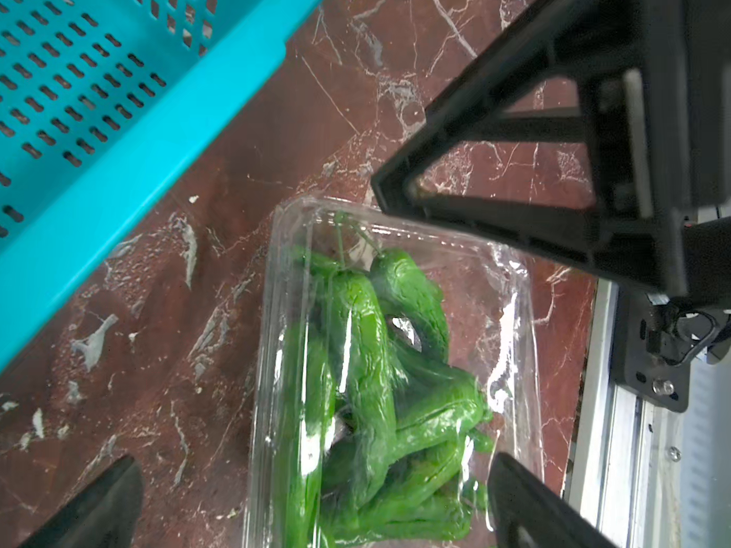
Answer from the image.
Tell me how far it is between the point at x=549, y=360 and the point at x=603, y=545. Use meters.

0.228 m

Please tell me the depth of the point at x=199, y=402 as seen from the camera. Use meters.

0.172 m

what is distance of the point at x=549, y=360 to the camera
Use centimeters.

28.1 cm

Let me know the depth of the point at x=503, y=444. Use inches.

9.8 in

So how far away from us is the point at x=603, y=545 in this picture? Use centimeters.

7.2 cm

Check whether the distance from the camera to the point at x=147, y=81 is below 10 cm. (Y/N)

N

